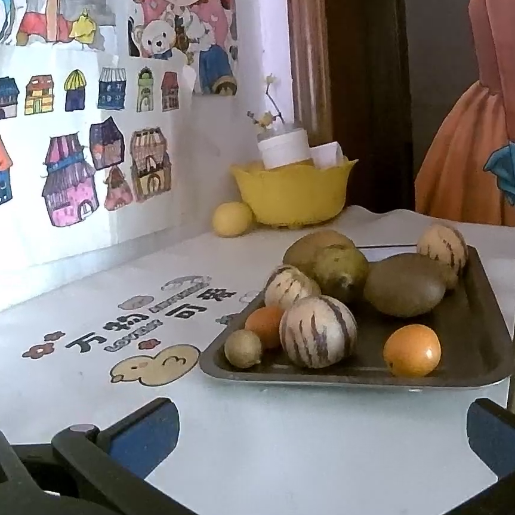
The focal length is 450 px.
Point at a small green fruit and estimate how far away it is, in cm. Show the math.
Pixel: (243, 348)
Opposite edges: (223, 349), (262, 349)
Apparent size = 262 − 223 = 39 px
True size ≈ 2.7 cm
Distance = focal length × true size ÷ apparent size = 450 × 2.7 ÷ 39 = 31.2 cm
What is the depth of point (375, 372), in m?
0.288
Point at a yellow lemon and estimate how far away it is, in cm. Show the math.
Pixel: (233, 218)
Opposite edges: (211, 219), (254, 219)
Apparent size = 254 − 211 = 43 px
True size ≈ 6.9 cm
Distance = focal length × true size ÷ apparent size = 450 × 6.9 ÷ 43 = 72.2 cm
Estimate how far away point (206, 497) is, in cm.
19.2
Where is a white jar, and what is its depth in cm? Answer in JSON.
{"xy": [285, 150], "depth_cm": 69.1}
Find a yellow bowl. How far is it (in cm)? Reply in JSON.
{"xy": [291, 191], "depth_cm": 67.4}
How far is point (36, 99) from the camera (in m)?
0.408
